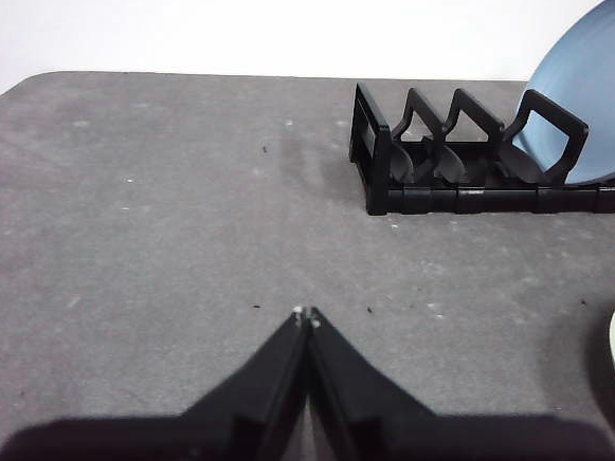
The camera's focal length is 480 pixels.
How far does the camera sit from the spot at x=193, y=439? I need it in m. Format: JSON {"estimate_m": 0.054}
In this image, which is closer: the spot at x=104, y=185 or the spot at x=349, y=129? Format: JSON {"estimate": "spot at x=104, y=185"}
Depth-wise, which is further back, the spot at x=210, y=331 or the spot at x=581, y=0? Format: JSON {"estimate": "spot at x=581, y=0"}
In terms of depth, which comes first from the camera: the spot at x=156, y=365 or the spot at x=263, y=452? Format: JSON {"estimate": "spot at x=263, y=452"}
